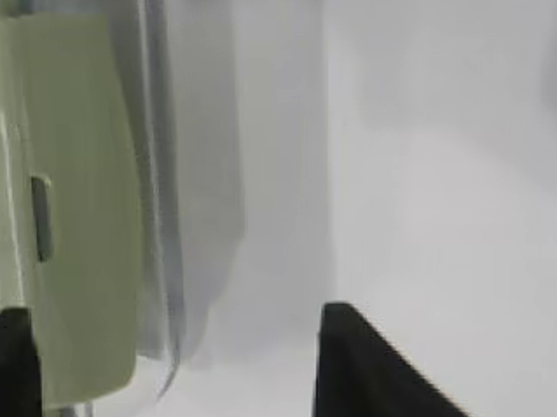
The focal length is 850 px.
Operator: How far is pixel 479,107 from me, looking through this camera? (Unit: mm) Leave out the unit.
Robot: 158
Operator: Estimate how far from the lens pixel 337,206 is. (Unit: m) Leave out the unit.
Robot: 0.185
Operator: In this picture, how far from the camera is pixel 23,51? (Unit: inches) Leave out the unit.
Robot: 6.5
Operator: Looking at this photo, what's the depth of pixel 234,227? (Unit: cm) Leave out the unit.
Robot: 20.8
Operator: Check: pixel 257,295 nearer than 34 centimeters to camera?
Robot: Yes
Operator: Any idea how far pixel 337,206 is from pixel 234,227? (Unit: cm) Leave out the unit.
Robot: 3.3
